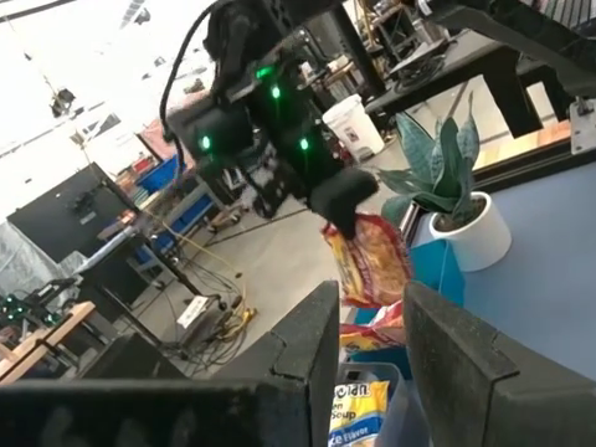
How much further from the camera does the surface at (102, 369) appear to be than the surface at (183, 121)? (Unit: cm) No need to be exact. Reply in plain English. The distance from the camera to the surface at (102, 369) minus the distance to the surface at (183, 121) comes out to 185 centimeters.
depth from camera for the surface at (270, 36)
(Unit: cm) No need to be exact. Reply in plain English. In camera coordinates, the surface at (270, 36) has a depth of 38 centimeters.
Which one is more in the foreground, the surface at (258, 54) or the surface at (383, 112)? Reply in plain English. Depth-wise, of the surface at (258, 54) and the surface at (383, 112), the nearer is the surface at (258, 54).
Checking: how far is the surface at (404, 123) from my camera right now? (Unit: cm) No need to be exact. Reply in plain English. The range from the camera to the surface at (404, 123) is 59 centimeters.
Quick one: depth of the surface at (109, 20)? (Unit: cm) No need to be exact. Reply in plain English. Measured from the camera, the surface at (109, 20) is 499 centimeters away.
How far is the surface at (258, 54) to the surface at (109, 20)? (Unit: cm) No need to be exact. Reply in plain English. A string stretched from the surface at (258, 54) to the surface at (109, 20) would measure 558 centimeters.
